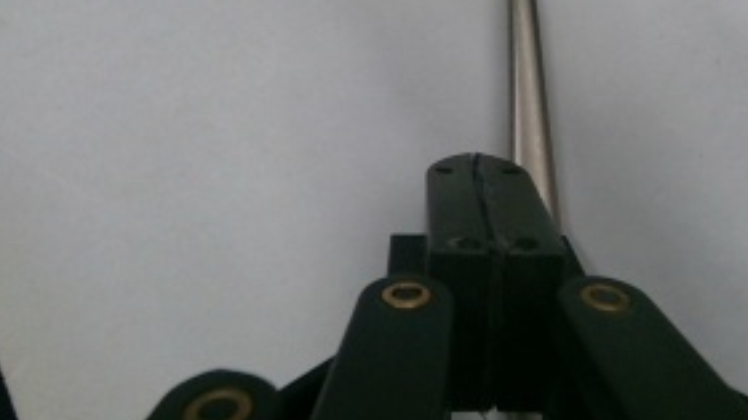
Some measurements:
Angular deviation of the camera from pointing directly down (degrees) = 13°
